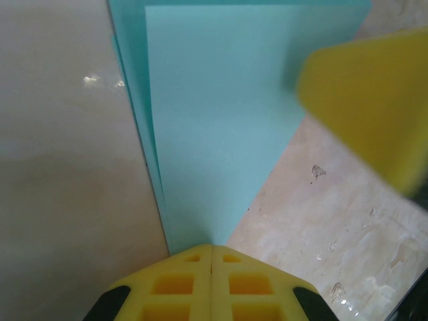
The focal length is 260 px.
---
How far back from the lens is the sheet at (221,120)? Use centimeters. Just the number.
8.5
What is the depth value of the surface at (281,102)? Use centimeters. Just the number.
9.9
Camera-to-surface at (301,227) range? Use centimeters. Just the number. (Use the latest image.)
12.7
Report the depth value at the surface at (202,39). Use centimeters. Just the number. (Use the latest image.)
7.4
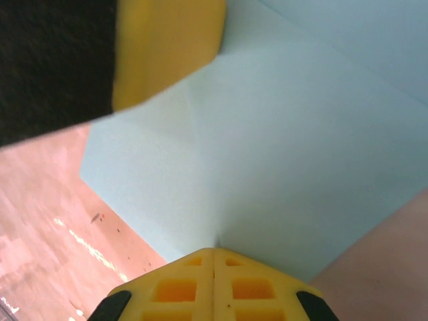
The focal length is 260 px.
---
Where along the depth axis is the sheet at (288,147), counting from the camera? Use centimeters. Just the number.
7.0
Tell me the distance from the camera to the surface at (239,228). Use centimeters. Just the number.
8.4
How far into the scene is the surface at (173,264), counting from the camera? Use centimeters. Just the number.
7.8
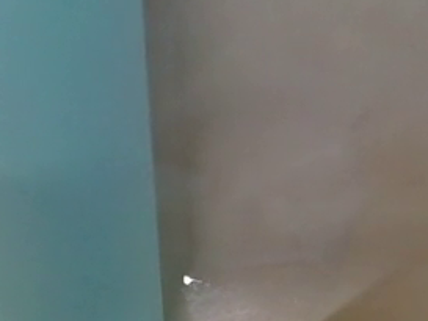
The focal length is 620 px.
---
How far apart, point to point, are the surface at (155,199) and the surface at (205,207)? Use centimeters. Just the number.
0.6
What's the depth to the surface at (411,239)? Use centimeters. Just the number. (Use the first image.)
24.1
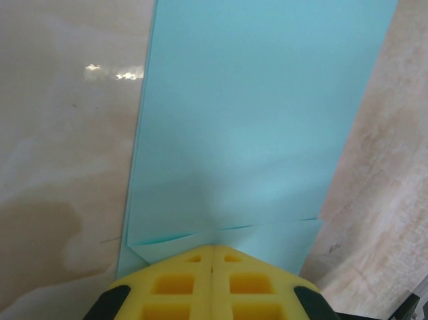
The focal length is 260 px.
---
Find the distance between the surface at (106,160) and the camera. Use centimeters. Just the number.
6.0
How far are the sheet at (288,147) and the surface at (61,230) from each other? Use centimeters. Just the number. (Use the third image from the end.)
12.9
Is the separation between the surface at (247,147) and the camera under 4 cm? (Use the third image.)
No
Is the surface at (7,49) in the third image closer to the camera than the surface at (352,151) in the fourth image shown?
Yes
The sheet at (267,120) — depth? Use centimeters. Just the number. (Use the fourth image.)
8.7
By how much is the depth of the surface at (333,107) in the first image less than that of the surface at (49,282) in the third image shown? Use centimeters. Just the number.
2.1
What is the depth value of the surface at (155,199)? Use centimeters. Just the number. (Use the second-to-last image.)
7.9
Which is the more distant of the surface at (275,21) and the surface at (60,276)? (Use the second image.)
surface at (60,276)
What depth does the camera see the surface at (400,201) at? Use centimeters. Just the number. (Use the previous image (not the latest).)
7.8
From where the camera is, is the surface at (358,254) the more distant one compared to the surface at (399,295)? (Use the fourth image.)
No
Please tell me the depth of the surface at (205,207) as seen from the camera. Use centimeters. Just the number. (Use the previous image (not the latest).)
8.0
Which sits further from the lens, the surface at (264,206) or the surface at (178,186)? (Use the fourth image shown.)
surface at (264,206)
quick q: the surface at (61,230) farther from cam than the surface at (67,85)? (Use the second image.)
Yes
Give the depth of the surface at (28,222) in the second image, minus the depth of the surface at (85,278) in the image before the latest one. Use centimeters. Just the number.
7.5
